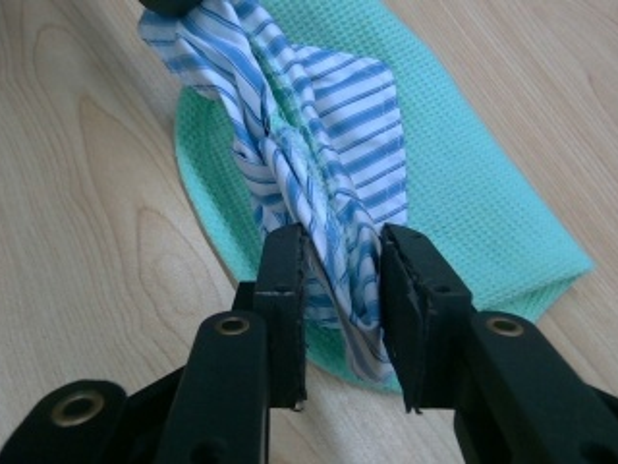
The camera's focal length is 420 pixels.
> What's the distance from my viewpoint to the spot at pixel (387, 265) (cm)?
9.5
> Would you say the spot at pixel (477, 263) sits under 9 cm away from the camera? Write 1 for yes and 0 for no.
0
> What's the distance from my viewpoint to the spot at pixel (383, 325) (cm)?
9.7
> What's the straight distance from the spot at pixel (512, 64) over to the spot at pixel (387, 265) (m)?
0.173
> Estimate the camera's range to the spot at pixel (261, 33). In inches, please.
4.7
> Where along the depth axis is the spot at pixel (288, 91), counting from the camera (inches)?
4.6
